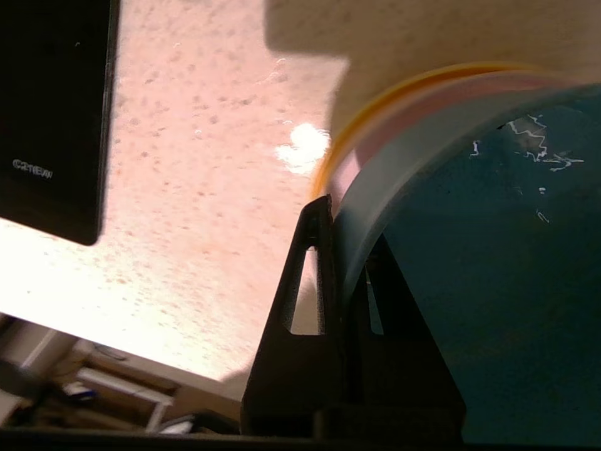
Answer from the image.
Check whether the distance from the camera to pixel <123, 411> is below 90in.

yes

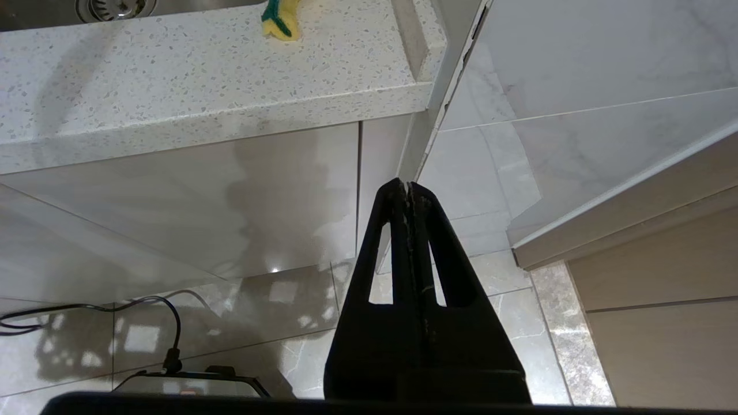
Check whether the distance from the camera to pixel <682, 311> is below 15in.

no

